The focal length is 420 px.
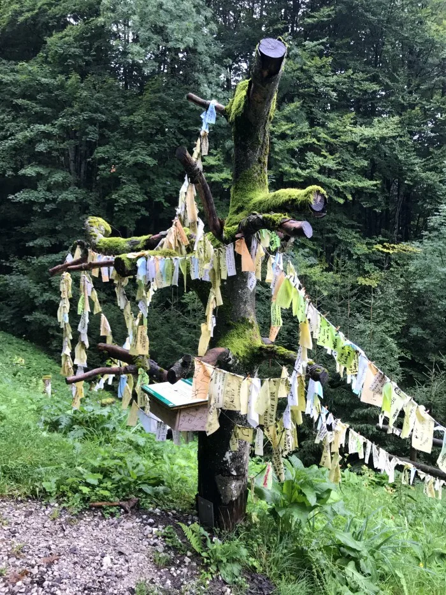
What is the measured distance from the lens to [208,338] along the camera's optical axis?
2.31m

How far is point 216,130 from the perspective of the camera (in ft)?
36.9

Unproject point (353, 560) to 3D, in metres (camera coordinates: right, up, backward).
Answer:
(0.85, -1.71, -2.71)

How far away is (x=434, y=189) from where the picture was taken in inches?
460

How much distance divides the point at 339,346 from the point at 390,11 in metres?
14.2

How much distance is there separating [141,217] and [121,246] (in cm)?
986

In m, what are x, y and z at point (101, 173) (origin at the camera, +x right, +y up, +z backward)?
(-3.21, 3.27, -11.02)

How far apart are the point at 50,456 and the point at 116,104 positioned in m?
10.7

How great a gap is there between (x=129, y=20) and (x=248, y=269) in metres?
10.0

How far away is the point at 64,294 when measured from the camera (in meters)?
3.24

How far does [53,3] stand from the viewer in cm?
1222

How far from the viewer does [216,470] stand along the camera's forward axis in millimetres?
2672

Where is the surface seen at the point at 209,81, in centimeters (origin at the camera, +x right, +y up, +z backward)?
(-33, 545, -1053)

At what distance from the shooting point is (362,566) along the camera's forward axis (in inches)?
106

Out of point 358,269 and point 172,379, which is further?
point 358,269

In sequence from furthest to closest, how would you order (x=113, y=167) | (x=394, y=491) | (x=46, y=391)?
(x=113, y=167) > (x=46, y=391) > (x=394, y=491)

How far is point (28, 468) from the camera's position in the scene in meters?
3.09

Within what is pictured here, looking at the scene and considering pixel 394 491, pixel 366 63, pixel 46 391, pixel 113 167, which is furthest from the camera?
pixel 366 63

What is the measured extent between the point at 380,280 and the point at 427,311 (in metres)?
1.17

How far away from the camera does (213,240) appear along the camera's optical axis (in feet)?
9.15

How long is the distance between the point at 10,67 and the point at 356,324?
1211cm

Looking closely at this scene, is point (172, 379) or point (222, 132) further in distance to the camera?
point (222, 132)

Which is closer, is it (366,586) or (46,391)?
(366,586)
